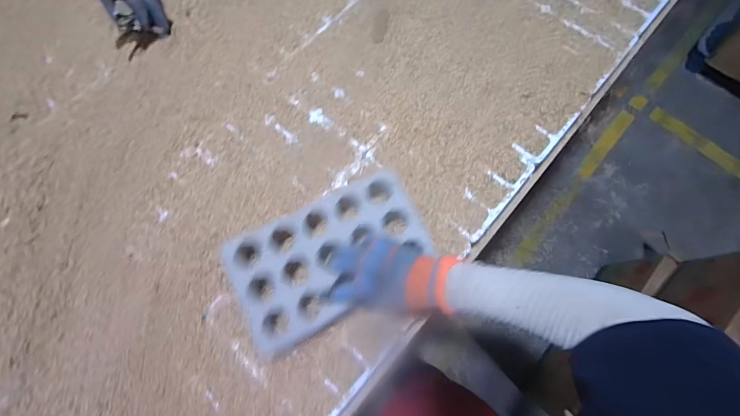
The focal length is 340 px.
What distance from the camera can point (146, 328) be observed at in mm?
506

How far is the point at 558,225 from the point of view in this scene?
1416mm

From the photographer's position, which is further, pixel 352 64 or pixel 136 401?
pixel 352 64

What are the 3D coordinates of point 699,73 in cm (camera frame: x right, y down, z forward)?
(151.7, -62.1, 158.7)

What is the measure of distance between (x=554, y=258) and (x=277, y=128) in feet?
4.07

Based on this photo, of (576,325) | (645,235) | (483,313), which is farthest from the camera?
(645,235)

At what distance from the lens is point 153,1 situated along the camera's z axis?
646mm

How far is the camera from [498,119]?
2.037 ft

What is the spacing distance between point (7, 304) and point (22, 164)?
8.66 inches

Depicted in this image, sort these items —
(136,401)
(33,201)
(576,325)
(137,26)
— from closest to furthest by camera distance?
(576,325) < (136,401) < (33,201) < (137,26)

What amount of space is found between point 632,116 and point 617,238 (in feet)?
2.03

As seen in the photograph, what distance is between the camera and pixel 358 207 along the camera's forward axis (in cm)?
52.0

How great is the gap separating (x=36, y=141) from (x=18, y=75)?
20.7 cm

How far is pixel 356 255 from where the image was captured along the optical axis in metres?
0.50

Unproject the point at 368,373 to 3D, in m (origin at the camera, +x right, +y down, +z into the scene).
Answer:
(-0.002, 0.244, 0.508)

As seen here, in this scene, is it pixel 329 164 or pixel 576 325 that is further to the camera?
pixel 329 164

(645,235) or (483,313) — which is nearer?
(483,313)

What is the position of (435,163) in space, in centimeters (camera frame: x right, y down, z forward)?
(11.3, -7.8, 59.7)

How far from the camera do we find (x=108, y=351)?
497 millimetres

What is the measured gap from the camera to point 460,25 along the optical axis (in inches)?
26.89

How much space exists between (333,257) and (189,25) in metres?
0.57

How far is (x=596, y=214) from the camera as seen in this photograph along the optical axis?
1.42 metres

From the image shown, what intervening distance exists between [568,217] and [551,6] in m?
0.96
